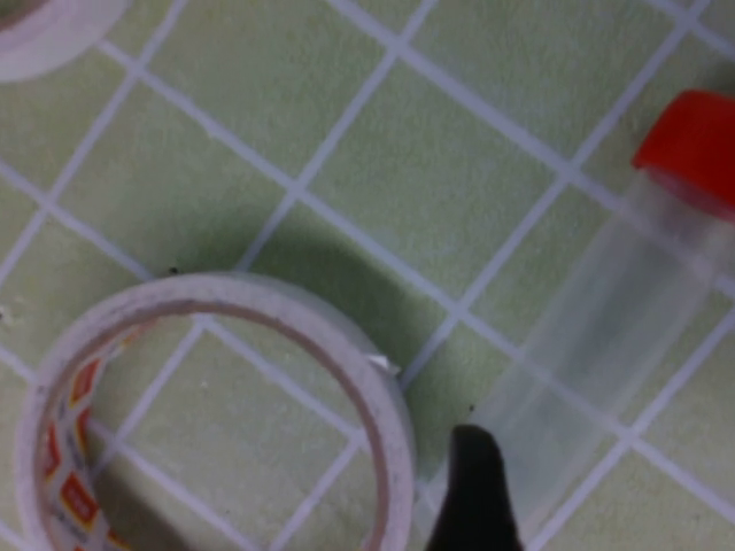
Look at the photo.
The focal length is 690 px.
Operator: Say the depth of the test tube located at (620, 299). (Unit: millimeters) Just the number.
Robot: 160
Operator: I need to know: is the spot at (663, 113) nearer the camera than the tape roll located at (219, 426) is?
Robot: Yes.
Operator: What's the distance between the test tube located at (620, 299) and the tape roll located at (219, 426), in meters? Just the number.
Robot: 0.10
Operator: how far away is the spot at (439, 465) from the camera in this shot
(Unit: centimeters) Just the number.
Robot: 17
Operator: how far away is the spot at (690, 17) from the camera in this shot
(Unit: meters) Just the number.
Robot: 0.15
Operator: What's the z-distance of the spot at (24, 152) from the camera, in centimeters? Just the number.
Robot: 17
